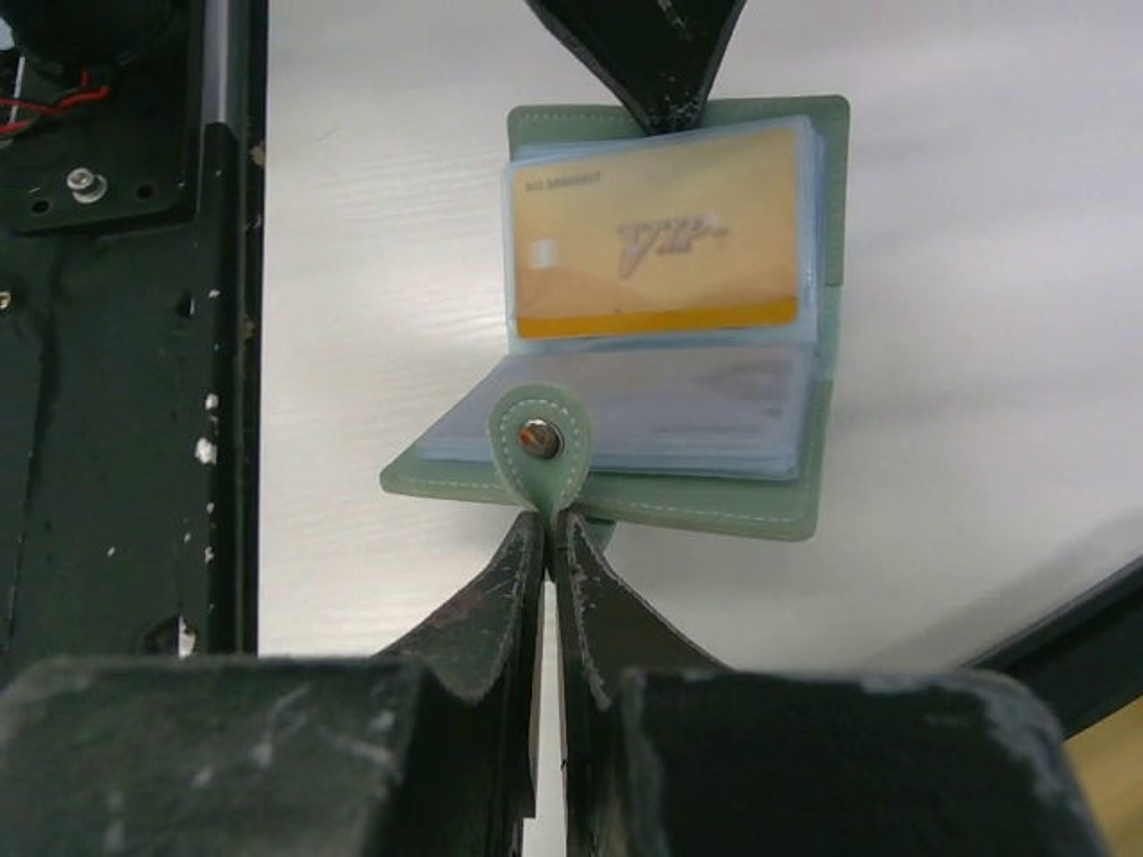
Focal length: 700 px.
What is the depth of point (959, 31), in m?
0.29
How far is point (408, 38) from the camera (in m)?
0.30
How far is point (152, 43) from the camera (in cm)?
28.7
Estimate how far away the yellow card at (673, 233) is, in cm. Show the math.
Real span ≈ 8.4 cm
Opposite edges: (514, 244), (797, 225)
Span in the image = √((797 − 514)² + (244 − 225)²) = 284 px
Distance from the camera = focal length × real span / span in the image = 700 × 8.4 / 284 = 20.7 cm
